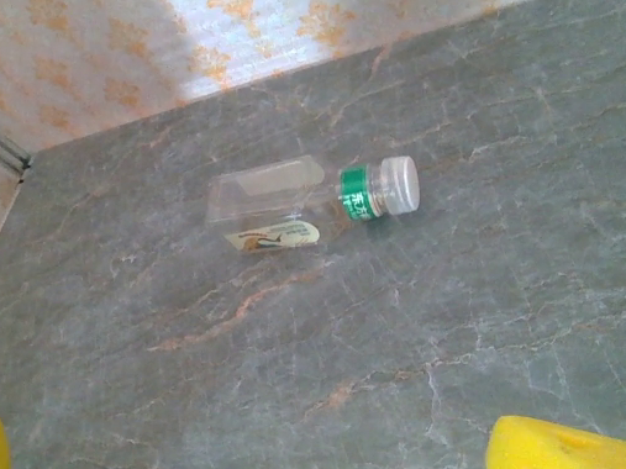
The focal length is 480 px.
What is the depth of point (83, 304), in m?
0.52
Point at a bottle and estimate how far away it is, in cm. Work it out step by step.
Position in the image: (292, 203)
Endpoints: (208, 216), (417, 182)
Span in the image = √((417 − 208)² + (216 − 182)²) = 212 px
Actual span ≈ 16.2 cm
Depth = focal length × actual span ÷ span in the image = 480 × 16.2 ÷ 212 = 36.7 cm
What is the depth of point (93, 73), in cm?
60.6
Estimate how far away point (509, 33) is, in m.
0.40
